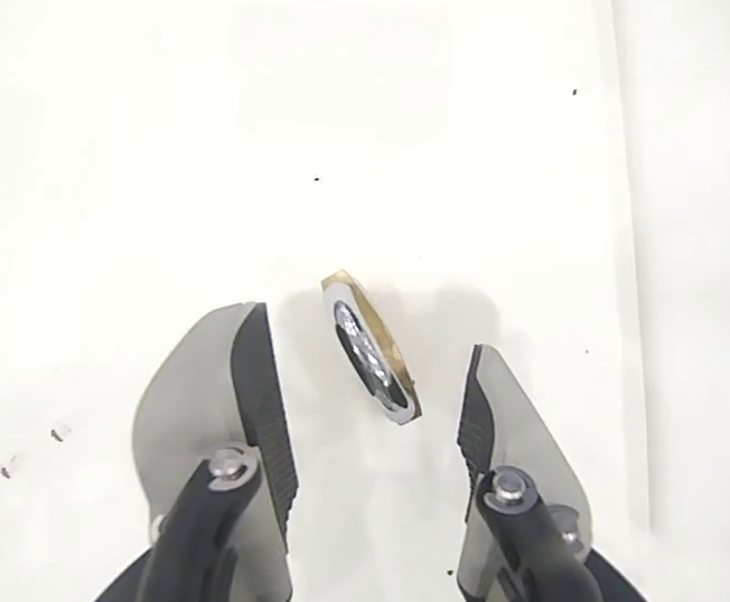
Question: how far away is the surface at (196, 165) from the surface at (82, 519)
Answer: 13.1 cm

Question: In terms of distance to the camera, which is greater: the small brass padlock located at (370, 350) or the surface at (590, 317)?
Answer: the surface at (590, 317)

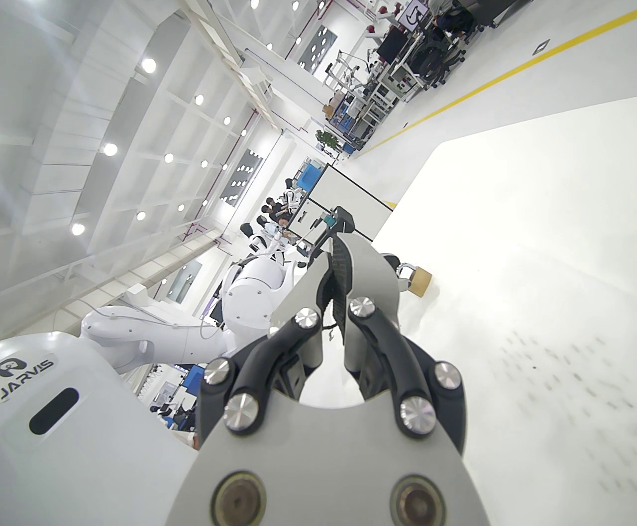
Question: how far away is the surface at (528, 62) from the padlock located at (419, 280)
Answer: 255.5 cm

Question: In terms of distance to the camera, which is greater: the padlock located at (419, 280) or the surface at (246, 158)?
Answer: the surface at (246, 158)

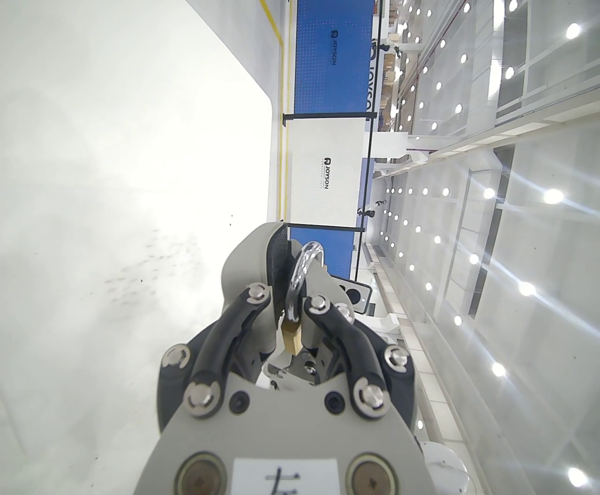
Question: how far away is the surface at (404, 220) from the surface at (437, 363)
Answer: 532.5 cm

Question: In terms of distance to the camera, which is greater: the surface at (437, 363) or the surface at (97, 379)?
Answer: the surface at (437, 363)

